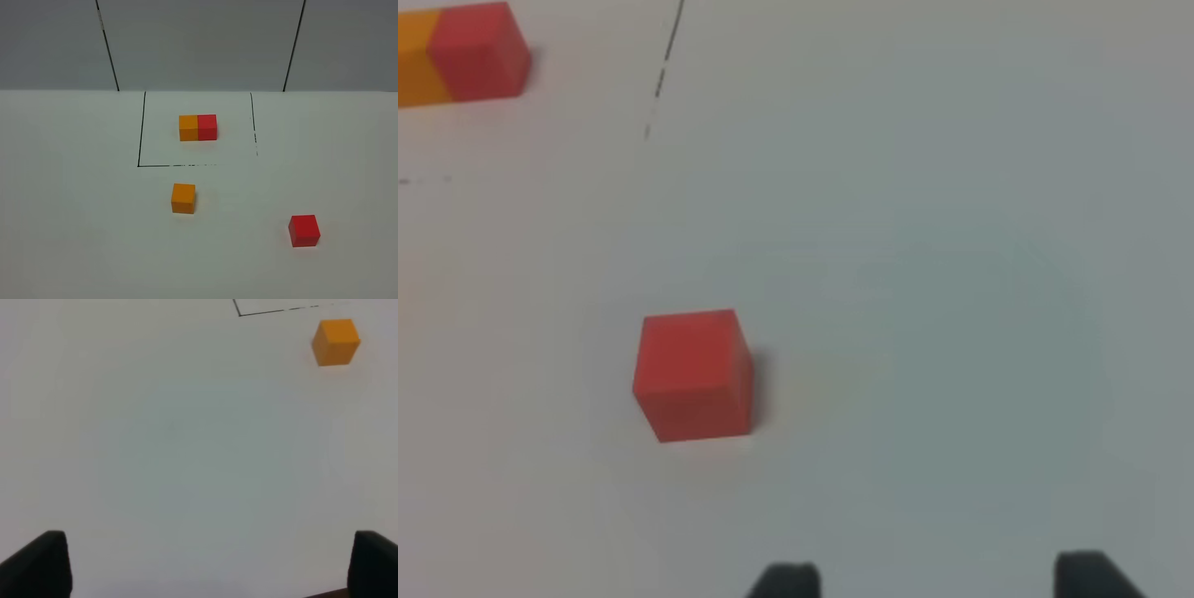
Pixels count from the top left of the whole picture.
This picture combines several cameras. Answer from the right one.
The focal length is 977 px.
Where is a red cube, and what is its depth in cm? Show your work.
Position in the image: (695, 374)
Edge pixels: (688, 314), (698, 439)
Span in the image = sqrt((698 - 688)^2 + (439 - 314)^2) = 125 px
Real span ≈ 5.1 cm
Depth = focal length * real span / span in the image = 977 * 5.1 / 125 = 39.9 cm
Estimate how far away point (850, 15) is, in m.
0.593
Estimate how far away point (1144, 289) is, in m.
0.439
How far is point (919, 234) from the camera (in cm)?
47.2
